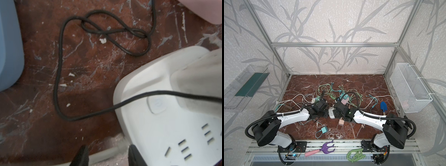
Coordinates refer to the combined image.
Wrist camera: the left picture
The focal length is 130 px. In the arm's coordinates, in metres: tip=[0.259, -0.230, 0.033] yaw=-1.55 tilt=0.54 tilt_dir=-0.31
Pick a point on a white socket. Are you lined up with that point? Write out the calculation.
White socket: pixel (172, 143)
Spot straight below the gripper: (101, 139)
Gap right in the image ≈ 0.052 m
Gap up in the image ≈ 0.004 m
Image right, in the arm's axes = (cos(yaw), sin(yaw)) = (cos(-1.55), sin(-1.55)) = (0.021, -1.000)
Image up, in the arm's axes = (-sin(yaw), cos(yaw)) = (1.000, 0.021)
Move = gap right × image right + gap up × image up = 0.052 × (0.021, -1.000) + 0.004 × (1.000, 0.021) = (0.005, -0.052) m
Goal = tip + move = (0.259, -0.230) + (0.005, -0.052) = (0.264, -0.282) m
Distance to move = √(0.005² + (-0.052)²) = 0.052 m
Lined up (within 0.02 m)? 0.052 ≥ 0.02, so no
